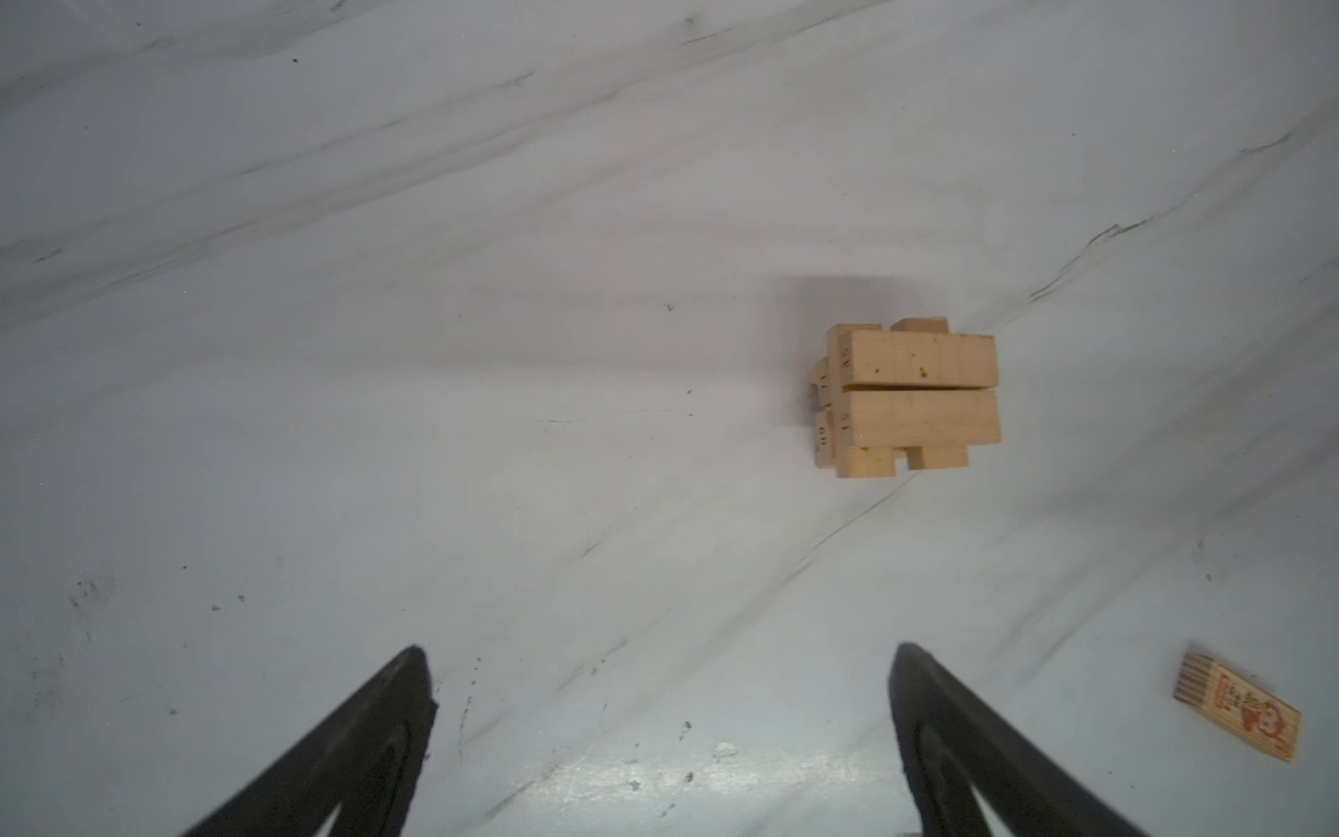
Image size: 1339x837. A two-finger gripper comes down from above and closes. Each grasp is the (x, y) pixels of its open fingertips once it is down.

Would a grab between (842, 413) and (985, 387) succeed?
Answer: No

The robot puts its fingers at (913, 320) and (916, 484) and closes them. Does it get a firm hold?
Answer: Yes

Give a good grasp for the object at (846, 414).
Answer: [[863, 325], [914, 476]]

